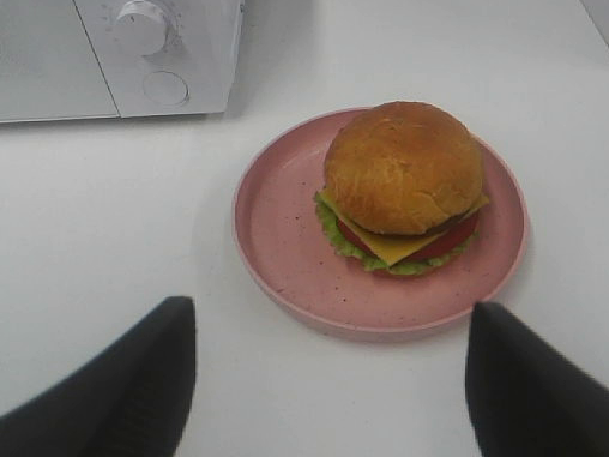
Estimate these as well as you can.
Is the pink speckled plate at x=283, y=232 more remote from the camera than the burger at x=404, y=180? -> yep
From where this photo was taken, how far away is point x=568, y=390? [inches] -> About 3.3 in.
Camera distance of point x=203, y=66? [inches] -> Estimated at 18.6 in.
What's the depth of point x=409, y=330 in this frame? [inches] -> It's 13.9 in away.
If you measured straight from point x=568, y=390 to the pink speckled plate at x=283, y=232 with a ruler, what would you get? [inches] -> Around 14.0 in.
